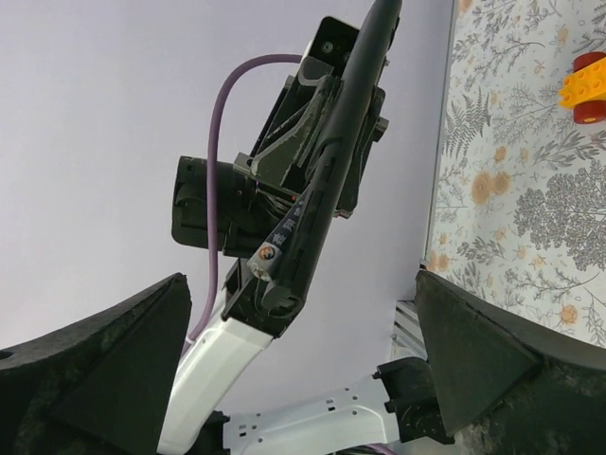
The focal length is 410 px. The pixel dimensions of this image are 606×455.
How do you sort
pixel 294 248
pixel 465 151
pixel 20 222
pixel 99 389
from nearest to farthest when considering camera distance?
1. pixel 99 389
2. pixel 294 248
3. pixel 465 151
4. pixel 20 222

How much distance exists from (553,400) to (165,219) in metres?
0.699

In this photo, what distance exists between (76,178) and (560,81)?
69.7 centimetres

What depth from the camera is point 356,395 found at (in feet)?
1.519

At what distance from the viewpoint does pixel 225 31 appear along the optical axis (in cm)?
68.9

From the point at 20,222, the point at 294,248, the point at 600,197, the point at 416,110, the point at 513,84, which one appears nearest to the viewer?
the point at 294,248

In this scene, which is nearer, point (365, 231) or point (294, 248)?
point (294, 248)

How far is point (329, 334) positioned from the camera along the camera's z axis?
0.792 metres

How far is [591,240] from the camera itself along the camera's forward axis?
15.47 inches

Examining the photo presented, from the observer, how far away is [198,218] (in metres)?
0.322

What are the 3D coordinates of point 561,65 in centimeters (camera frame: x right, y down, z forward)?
(28.2, -17.6, 44.2)

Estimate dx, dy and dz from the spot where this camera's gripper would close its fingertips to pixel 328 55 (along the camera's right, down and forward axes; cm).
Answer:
(1.9, -14.8, 15.7)

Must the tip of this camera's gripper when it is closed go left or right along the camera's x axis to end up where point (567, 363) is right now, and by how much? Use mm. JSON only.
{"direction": "right", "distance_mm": 44}

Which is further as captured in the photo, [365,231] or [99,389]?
[365,231]

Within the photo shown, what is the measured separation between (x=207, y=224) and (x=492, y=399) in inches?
10.22

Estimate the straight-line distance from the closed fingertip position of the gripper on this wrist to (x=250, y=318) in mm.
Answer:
221

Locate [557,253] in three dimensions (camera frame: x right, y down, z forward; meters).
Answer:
(0.271, 0.028, 0.433)

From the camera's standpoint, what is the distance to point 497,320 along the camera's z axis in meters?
0.096

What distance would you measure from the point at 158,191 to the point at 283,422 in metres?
0.434

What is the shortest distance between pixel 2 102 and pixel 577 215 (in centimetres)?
80.3

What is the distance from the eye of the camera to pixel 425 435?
0.449 metres

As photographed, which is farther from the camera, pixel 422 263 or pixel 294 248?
pixel 422 263

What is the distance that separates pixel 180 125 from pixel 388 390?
1.714 feet

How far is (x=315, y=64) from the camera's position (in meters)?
0.270

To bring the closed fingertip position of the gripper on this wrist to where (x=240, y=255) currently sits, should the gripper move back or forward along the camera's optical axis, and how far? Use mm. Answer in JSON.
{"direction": "forward", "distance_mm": 195}

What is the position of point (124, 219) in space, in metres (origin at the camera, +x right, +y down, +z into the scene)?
(-0.303, -0.013, 0.694)

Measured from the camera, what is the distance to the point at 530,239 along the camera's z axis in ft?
1.544
